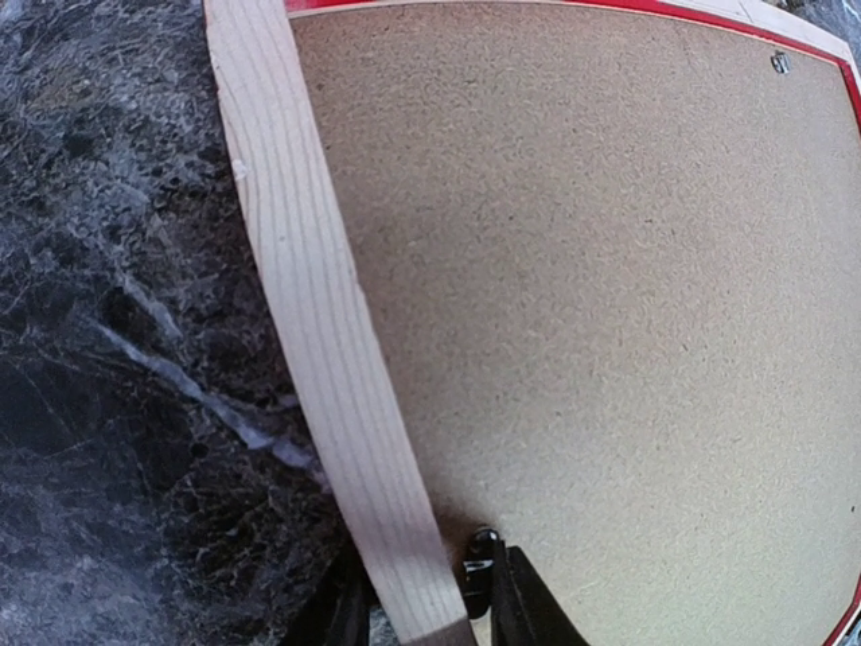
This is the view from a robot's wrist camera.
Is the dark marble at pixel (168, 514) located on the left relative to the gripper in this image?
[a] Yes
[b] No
a
